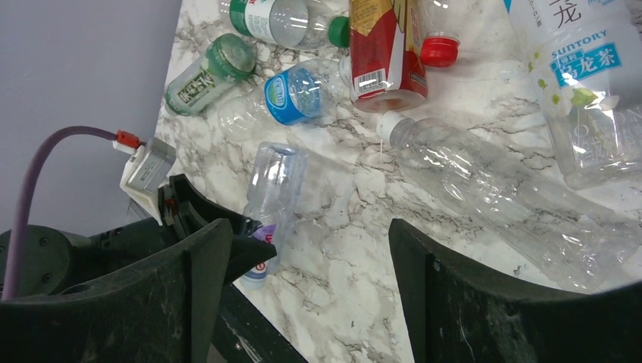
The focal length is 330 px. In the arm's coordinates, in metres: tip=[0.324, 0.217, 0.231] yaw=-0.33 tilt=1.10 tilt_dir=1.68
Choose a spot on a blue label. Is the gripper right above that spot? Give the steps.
Blue label: pixel (576, 66)
Spot straight below the gripper: (456, 212)
Offset right in the picture: about 0.099 m
Offset up in the picture: about 0.097 m
Picture right, in the arm's axes = (cos(yaw), sin(yaw)) = (cos(-0.33), sin(-0.33)) = (0.946, -0.324)
Picture up, in the arm's axes = (-sin(yaw), cos(yaw)) = (0.324, 0.946)
Move = offset right * picture right + offset up * picture up = 0.099 * (0.946, -0.324) + 0.097 * (0.324, 0.946) = (0.125, 0.060) m
Target = tip + move = (0.324, 0.217) + (0.125, 0.060) = (0.449, 0.277) m
Length of the move = sqrt(0.125^2 + 0.060^2) = 0.139 m
Lined up (within 0.02 m)? 0.139 >= 0.02, so no
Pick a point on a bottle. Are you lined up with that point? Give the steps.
Bottle: pixel (565, 232)
Spot straight below the gripper: (456, 212)
Offset right in the picture: about 0.086 m
Offset up in the picture: about -0.016 m
Picture right, in the arm's axes = (cos(yaw), sin(yaw)) = (cos(-0.33), sin(-0.33)) = (0.946, -0.324)
Picture up, in the arm's axes = (-sin(yaw), cos(yaw)) = (0.324, 0.946)
Move = offset right * picture right + offset up * picture up = 0.086 * (0.946, -0.324) + (-0.016) * (0.324, 0.946) = (0.076, -0.043) m
Target = tip + move = (0.324, 0.217) + (0.076, -0.043) = (0.400, 0.174) m
Length of the move = sqrt(0.076^2 + (-0.043)^2) = 0.087 m
Lined up (within 0.02 m)? 0.087 >= 0.02, so no
